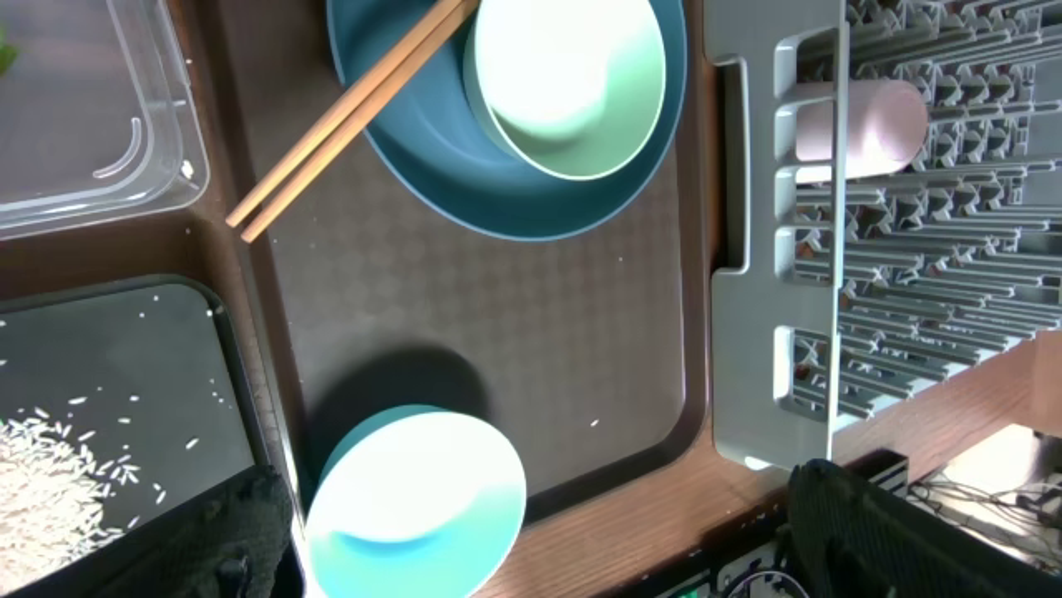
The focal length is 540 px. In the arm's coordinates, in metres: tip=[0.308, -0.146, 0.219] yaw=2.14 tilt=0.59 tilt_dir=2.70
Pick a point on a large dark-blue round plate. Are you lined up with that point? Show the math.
Large dark-blue round plate: at (518, 205)
Where the gripper would land: (326, 304)
Gap right in the picture: about 0.107 m
Gap up in the picture: about 0.055 m
Picture right, in the arm's axes = (cos(yaw), sin(yaw)) = (cos(2.14), sin(2.14)) = (-0.539, 0.842)
Picture up, in the arm's axes = (-sin(yaw), cos(yaw)) = (-0.842, -0.539)
Move = gap right * picture right + gap up * picture up = 0.107 * (-0.539, 0.842) + 0.055 * (-0.842, -0.539) = (-0.104, 0.060) m
Goal = tip + move = (0.308, -0.146) + (-0.104, 0.060) = (0.204, -0.086) m
Distance to move = sqrt((-0.104)^2 + 0.060^2) = 0.120 m
Lined up (within 0.02 m)? 0.120 >= 0.02, so no
